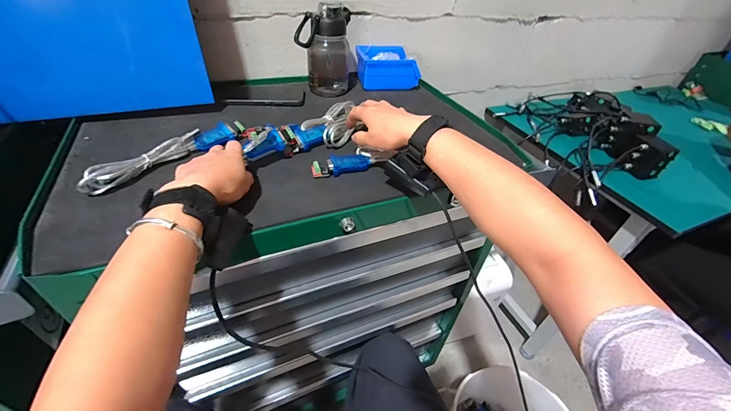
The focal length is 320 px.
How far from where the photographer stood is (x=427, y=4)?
2.586ft

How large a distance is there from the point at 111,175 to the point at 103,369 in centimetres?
30.5

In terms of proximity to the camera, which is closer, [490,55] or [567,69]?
[490,55]

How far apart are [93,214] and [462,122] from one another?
619mm

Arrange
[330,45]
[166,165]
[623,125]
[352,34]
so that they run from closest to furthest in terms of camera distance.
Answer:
[166,165] < [330,45] < [352,34] < [623,125]

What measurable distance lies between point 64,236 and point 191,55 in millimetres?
342

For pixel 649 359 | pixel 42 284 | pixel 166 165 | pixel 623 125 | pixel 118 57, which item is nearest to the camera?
pixel 649 359

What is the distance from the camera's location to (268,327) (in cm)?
56.4

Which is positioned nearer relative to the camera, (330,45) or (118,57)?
(118,57)

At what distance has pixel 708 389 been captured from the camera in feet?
0.616

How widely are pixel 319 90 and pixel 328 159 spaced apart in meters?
0.305

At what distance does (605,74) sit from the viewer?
120.2cm

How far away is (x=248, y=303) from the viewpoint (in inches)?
19.25

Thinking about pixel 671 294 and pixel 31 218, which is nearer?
pixel 31 218

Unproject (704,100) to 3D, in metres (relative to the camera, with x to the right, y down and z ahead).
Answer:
(1.364, -0.424, 1.289)

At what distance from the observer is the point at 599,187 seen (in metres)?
0.777

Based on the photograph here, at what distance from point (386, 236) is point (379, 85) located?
406 mm

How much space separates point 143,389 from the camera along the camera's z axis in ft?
0.683

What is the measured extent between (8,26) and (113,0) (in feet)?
0.467

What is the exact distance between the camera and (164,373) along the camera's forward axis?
0.743 feet

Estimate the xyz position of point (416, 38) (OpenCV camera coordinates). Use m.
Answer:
(0.131, -0.431, 0.827)

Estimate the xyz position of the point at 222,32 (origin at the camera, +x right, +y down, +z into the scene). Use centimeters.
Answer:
(-28.9, -35.1, 65.0)

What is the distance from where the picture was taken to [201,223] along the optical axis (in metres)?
0.298
